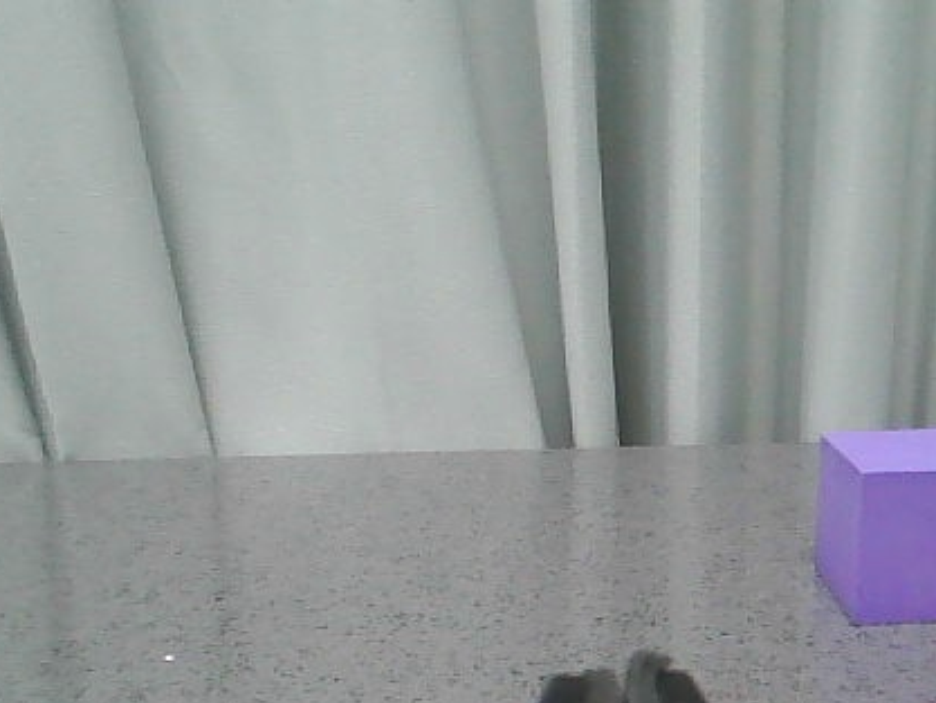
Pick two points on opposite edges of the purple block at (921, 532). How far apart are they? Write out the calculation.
Actual size ≈ 7.7 cm
Edges: (921, 430), (921, 621)
Size in the image = 621 - 430 = 191 px
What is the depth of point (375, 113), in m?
0.61
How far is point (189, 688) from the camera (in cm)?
37.5
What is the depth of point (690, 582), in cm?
45.5
